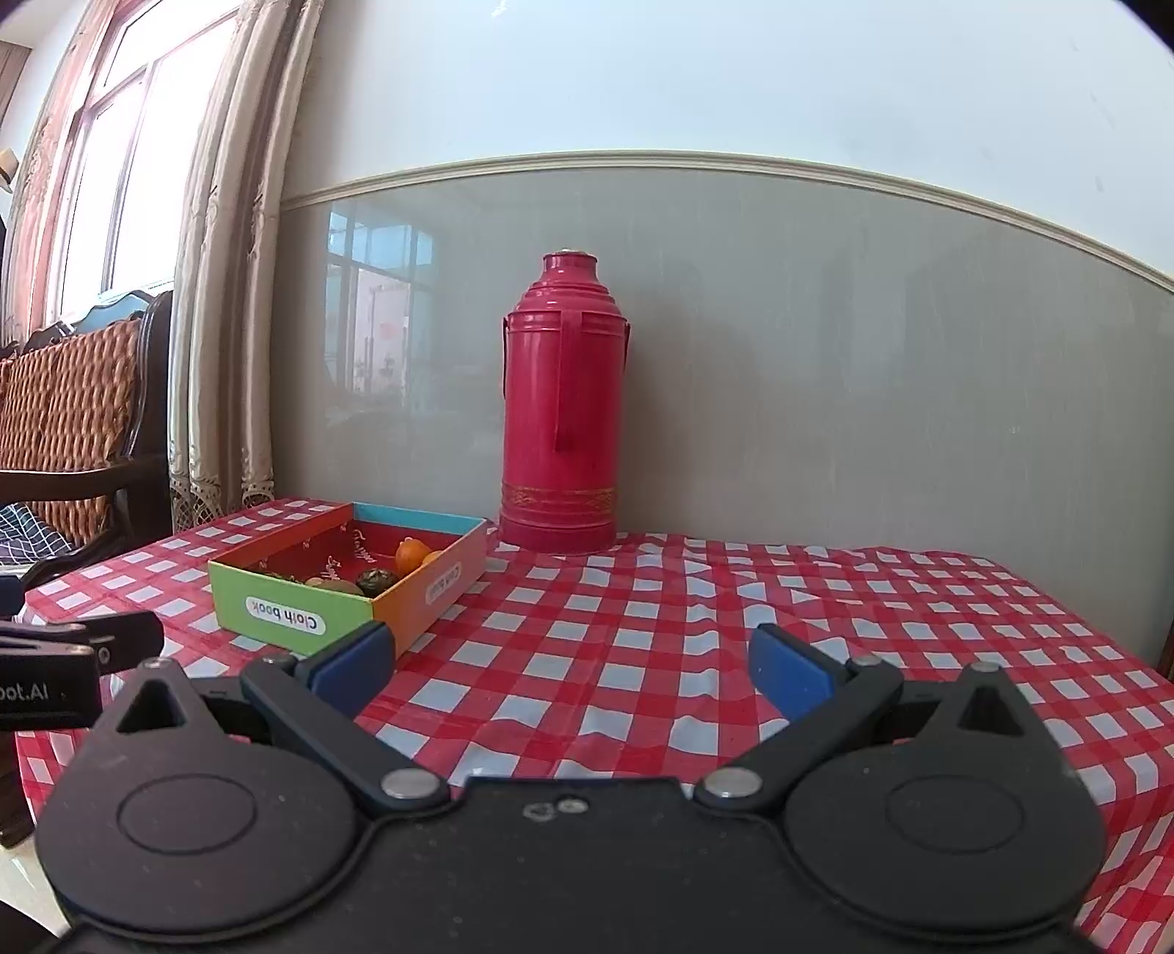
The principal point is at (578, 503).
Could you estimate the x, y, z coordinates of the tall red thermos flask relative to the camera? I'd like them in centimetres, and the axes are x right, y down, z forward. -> (-0.8, -17.0, 56.2)
